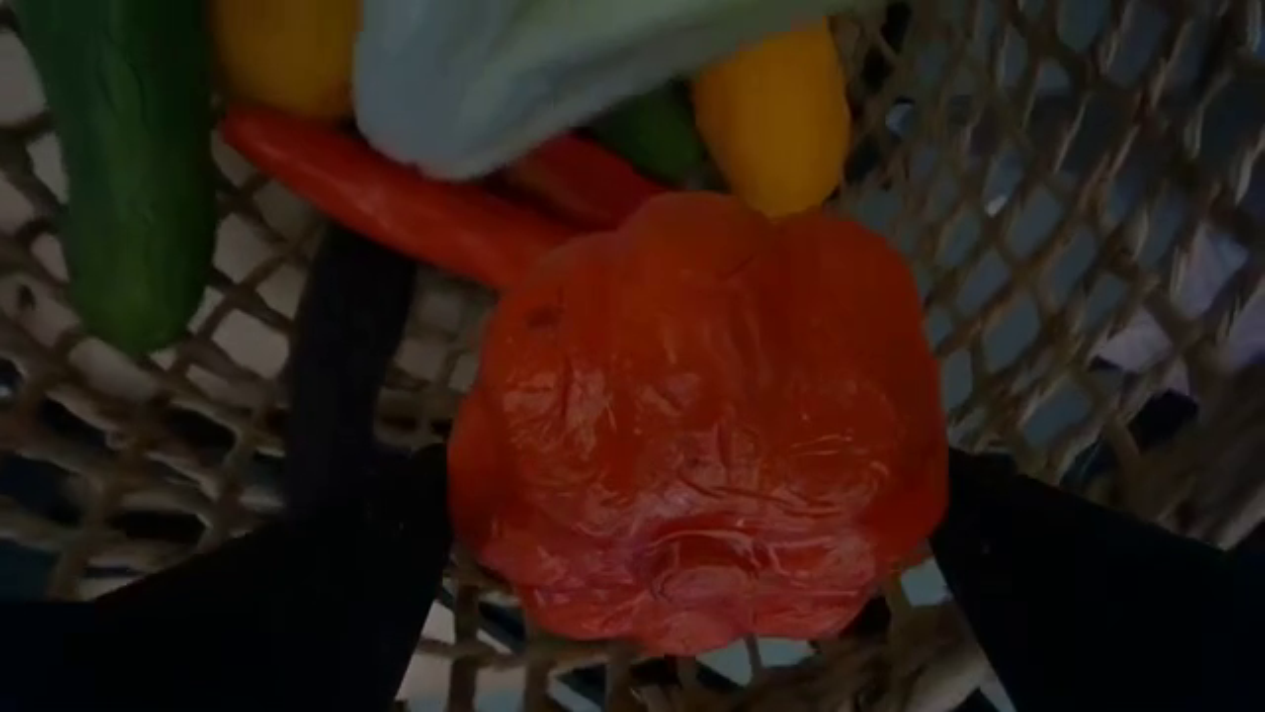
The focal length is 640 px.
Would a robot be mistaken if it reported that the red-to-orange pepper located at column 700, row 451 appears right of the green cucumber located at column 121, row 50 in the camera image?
no
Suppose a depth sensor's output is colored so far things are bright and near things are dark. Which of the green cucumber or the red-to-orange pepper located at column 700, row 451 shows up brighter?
the green cucumber
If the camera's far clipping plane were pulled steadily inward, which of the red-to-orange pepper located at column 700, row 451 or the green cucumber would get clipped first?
the green cucumber
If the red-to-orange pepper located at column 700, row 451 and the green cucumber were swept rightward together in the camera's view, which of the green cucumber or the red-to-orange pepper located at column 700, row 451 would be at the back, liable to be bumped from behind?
the green cucumber
